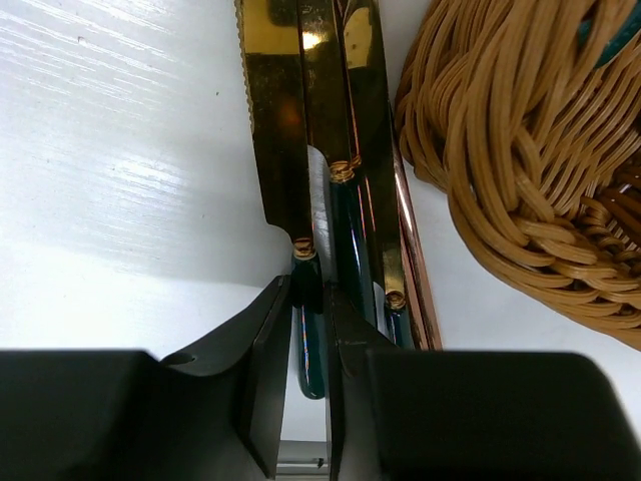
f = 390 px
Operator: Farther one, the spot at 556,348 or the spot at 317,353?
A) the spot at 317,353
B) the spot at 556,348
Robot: B) the spot at 556,348
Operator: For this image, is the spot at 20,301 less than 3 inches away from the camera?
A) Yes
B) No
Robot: B) No
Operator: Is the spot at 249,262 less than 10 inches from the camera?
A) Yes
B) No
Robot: A) Yes
